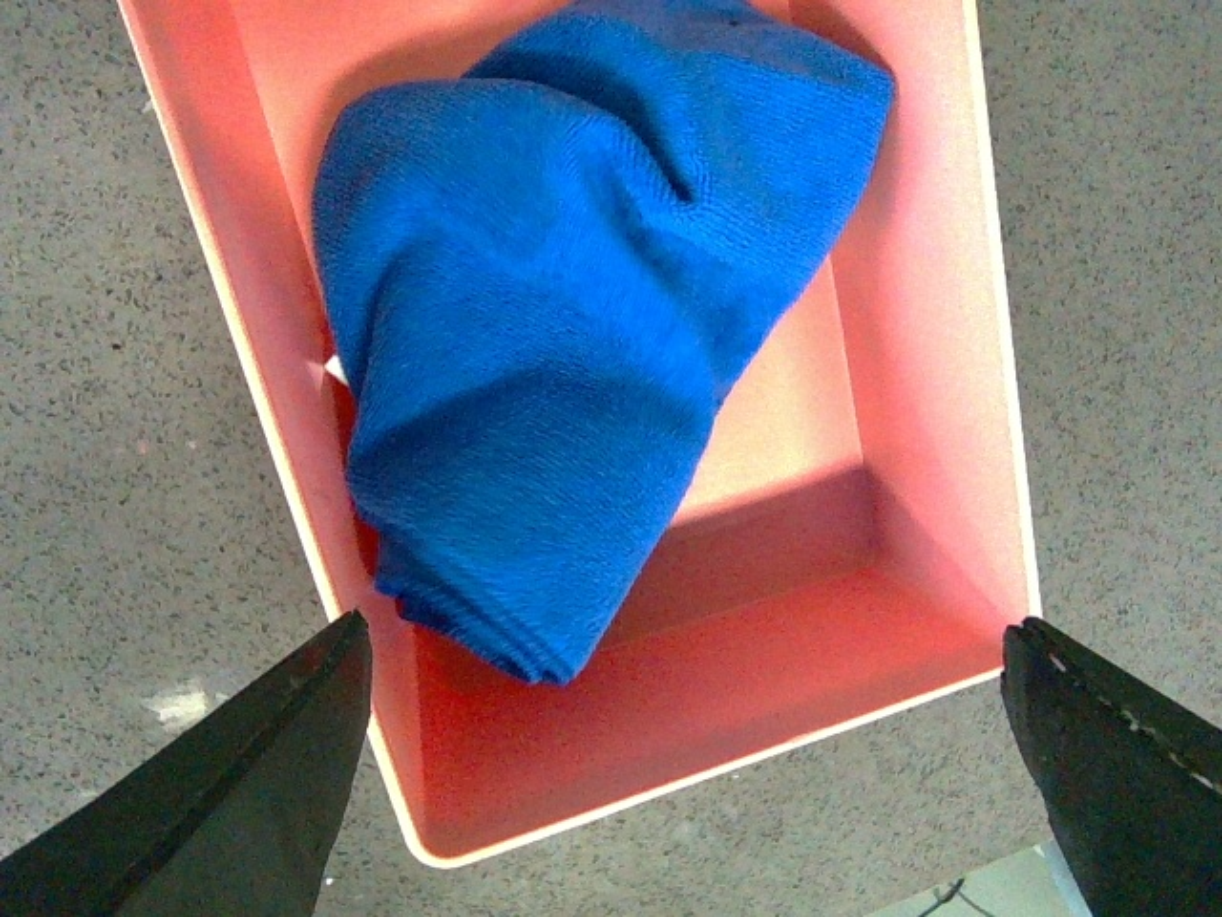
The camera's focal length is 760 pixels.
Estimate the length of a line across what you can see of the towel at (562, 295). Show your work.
Real size ≈ 16.6 cm
Opposite edges: (324, 155), (727, 393)
Size in pixels = √((727 - 324)² + (393 - 155)²) = 468 px
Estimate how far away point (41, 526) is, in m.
0.301
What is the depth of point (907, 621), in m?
0.317
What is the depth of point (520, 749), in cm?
28.7
